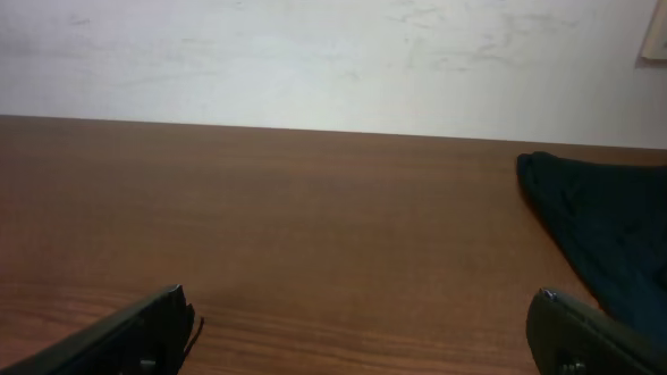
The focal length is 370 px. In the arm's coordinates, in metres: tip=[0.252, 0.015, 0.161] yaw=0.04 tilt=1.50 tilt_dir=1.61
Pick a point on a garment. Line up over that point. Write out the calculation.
Garment: at (623, 239)
Going straight down, the gripper lands: below the image
Gap right in the image ≈ 0.265 m
Gap up in the image ≈ 0.226 m
Image right, in the arm's axes = (cos(yaw), sin(yaw)) = (cos(0.04), sin(0.04)) = (0.999, 0.040)
Image up, in the arm's axes = (-sin(yaw), cos(yaw)) = (-0.040, 0.999)
Move = gap right * image right + gap up * image up = 0.265 * (0.999, 0.040) + 0.226 * (-0.040, 0.999) = (0.256, 0.236) m
Target = tip + move = (0.252, 0.015) + (0.256, 0.236) = (0.508, 0.251) m
Distance to move = sqrt(0.256^2 + 0.236^2) = 0.348 m
Already lined up (within 0.02 m)? 0.348 >= 0.02, so no
